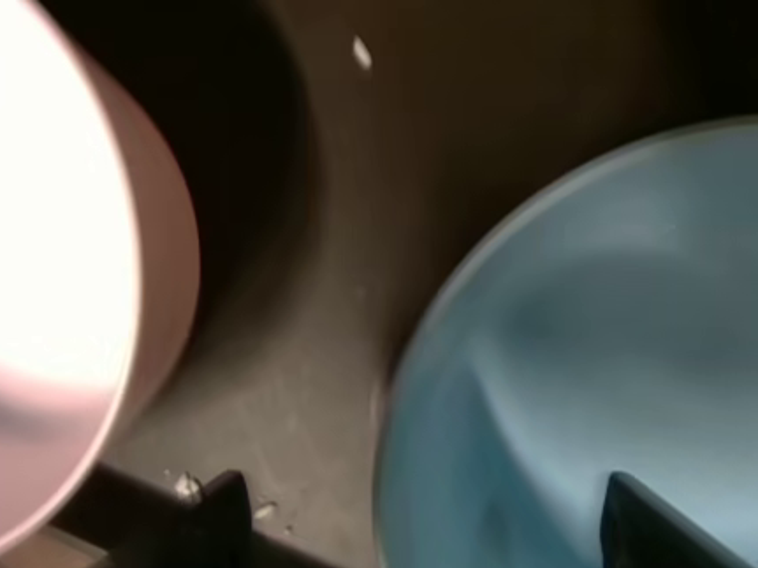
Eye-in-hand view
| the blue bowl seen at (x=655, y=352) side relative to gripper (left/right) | right |
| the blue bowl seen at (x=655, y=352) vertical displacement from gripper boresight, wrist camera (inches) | up: 0.4 |
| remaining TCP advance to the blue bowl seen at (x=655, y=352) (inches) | 1.7 |
